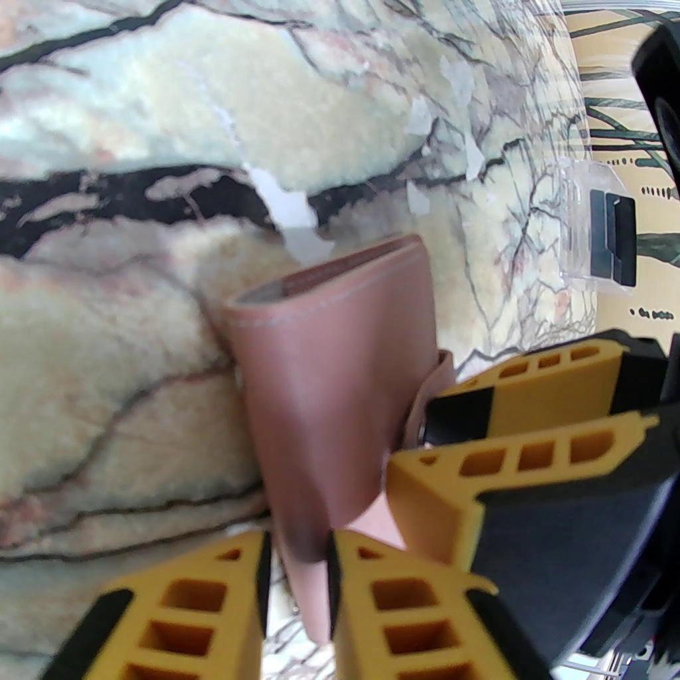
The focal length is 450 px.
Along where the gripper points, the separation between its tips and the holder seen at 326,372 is 0.4 inches.
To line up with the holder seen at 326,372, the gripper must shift right.
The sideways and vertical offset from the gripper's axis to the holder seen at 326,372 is 0.4 inches to the right and 1.4 inches up.
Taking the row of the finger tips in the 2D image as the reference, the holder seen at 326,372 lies above it.
